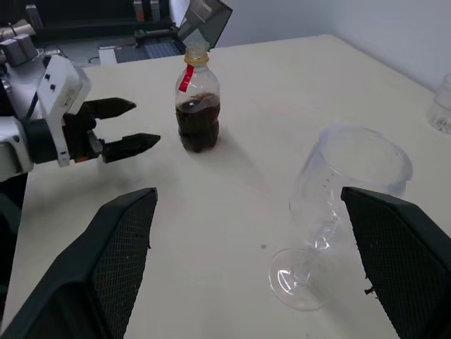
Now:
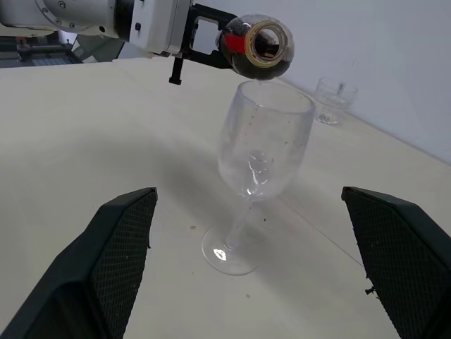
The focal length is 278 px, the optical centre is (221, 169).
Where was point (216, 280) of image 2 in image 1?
[278, 310]
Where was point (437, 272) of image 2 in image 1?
on the gripper
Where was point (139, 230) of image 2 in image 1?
on the gripper
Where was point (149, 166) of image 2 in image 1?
[231, 173]
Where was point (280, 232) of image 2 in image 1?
[358, 269]
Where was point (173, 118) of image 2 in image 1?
[262, 118]
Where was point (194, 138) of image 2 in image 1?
[280, 143]
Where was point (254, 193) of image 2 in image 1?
[325, 246]
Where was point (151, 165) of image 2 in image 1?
[233, 172]
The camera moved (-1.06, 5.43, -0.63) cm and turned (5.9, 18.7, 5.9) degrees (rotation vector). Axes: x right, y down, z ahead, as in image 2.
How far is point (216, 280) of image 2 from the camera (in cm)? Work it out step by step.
In image 1: (278, 310)
Lens distortion: small
With the camera's turn undone = (278, 310) rotated by (-5.9, -18.7, -5.9) degrees = (203, 342)
Shift in y = 342 − 280 = 62 px
Pixels from centre = 342 − 169 = 173 px
Depth = (focal length × move down − pixels from centre × move ahead) ÷ shift = (278 × 5.43 − 173 × (-0.63)) ÷ 62 = (1509.54 − (-108.99)) ÷ 62 = 1618.53 ÷ 62 = 26.1 cm
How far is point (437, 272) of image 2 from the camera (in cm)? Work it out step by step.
In image 1: it moves with the camera, so can't triangulate
Depth by eye ≈ 6.0 cm
